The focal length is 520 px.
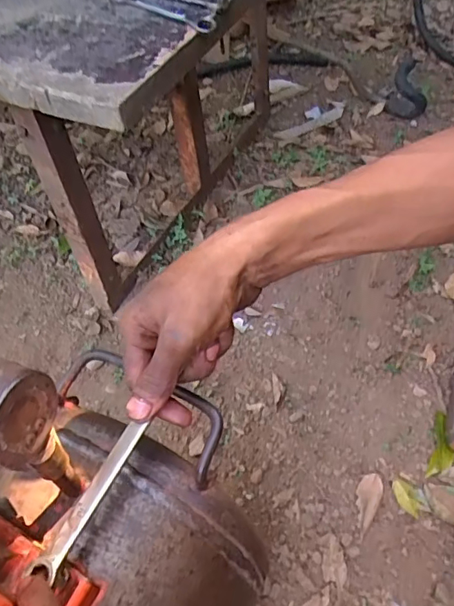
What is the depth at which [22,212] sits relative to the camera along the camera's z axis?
98.1cm

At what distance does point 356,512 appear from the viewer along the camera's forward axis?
607mm

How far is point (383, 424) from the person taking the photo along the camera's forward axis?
26.50 inches

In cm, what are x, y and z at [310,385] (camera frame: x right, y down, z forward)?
(11.5, 11.4, 71.9)

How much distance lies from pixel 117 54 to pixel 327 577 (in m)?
0.567

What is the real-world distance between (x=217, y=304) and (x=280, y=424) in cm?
41.5

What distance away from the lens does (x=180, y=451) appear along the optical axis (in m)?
0.681

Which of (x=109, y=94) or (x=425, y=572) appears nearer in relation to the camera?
(x=109, y=94)

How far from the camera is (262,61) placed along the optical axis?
3.298 feet

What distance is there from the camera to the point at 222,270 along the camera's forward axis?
1.027 feet

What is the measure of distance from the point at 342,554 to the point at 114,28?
23.21 inches

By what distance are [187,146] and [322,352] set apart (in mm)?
412

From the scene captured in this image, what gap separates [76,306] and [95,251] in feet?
0.488

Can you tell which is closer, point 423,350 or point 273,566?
point 273,566

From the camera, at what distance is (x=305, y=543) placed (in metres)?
0.589

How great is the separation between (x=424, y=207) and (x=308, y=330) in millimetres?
440

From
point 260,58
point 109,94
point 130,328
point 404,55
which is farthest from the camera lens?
point 404,55

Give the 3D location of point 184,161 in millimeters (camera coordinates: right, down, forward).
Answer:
(-75, -249, 916)

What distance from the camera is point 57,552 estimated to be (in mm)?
281

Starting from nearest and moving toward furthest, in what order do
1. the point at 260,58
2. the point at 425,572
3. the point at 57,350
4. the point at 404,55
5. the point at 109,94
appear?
1. the point at 109,94
2. the point at 425,572
3. the point at 57,350
4. the point at 260,58
5. the point at 404,55

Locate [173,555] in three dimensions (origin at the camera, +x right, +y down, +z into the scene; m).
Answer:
(-0.035, 0.165, 0.336)

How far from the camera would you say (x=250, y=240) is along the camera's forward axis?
31.7cm

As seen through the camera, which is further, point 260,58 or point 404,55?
point 404,55
